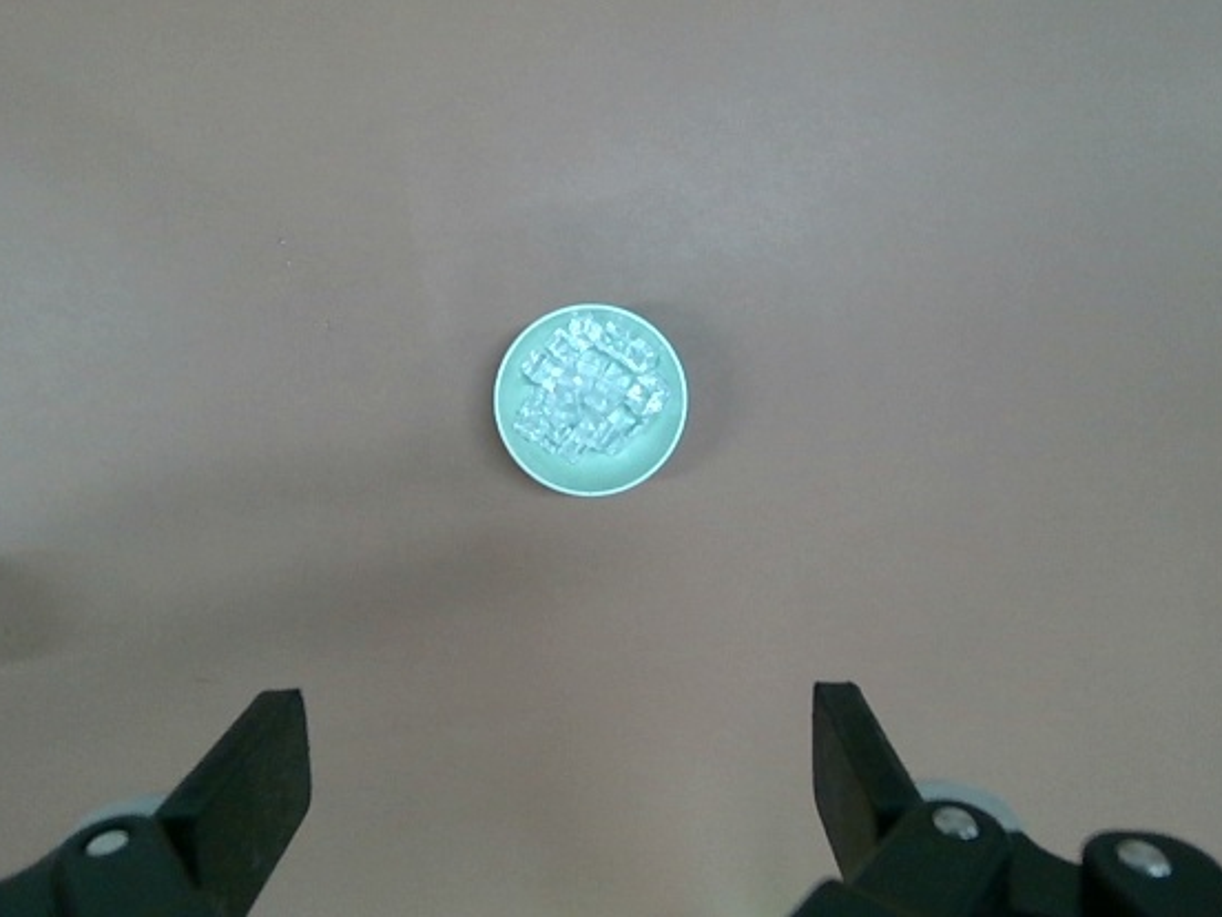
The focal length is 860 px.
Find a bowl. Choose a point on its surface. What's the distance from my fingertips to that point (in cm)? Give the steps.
Where the fingertips would meet: pixel (561, 701), depth ≈ 16.4 cm
Bowl: pixel (508, 410), depth ≈ 61.0 cm
Forward = object depth − fingertip depth = 61.0 − 16.4 = 44.6 cm
Right of the fingertips ≈ -6.7 cm
Down from the fingertips ≈ -4.4 cm
Straight-line distance = √(forward² + right² + down²) = √(44.6² + (-6.7)² + (-4.4)²) = 45.3 cm
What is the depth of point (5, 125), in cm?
61.4
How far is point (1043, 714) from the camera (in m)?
0.689
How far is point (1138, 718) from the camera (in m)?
0.693
